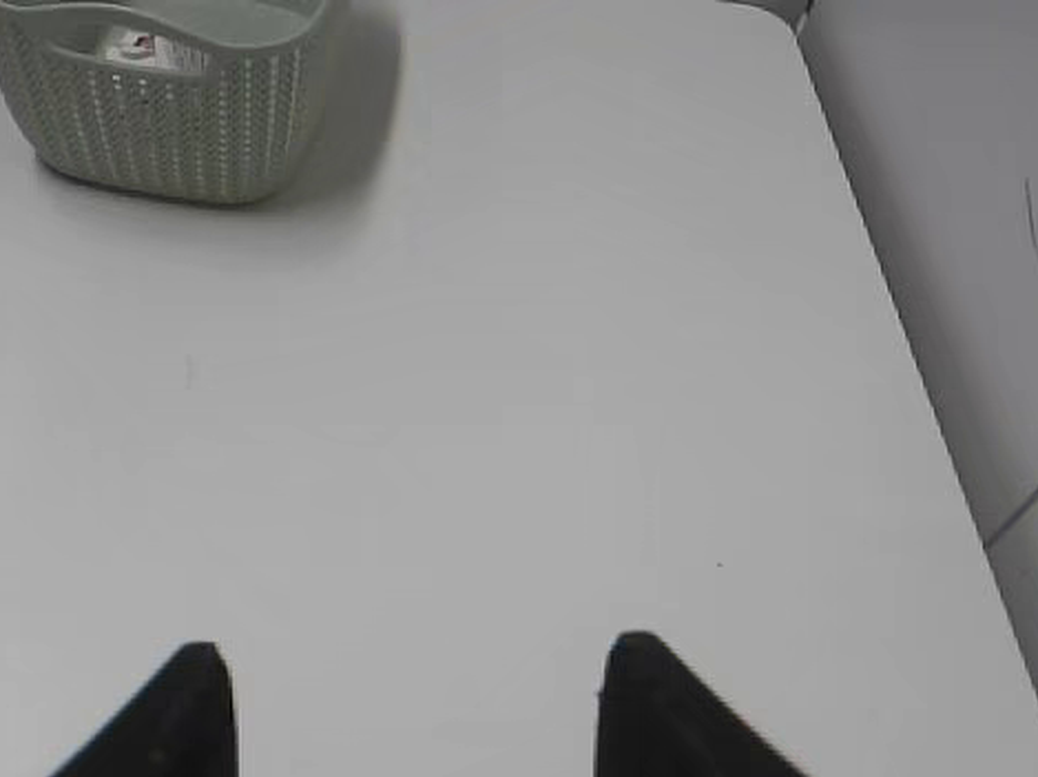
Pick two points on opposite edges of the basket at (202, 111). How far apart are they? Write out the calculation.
Physical size ≈ 13.2 cm
Edges: (7, 101), (322, 101)
Apparent size = 322 − 7 = 315 px
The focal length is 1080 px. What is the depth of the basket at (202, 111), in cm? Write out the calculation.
Depth = focal length × physical size / apparent size = 1080 × 13.2 / 315 = 45.3 cm
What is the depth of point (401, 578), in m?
0.391
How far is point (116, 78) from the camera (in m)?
0.439
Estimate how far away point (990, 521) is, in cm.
46.1
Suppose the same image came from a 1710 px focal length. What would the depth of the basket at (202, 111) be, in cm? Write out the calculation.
Depth = focal length × physical size / apparent size = 1710 × 13.2 / 315 = 71.7 cm
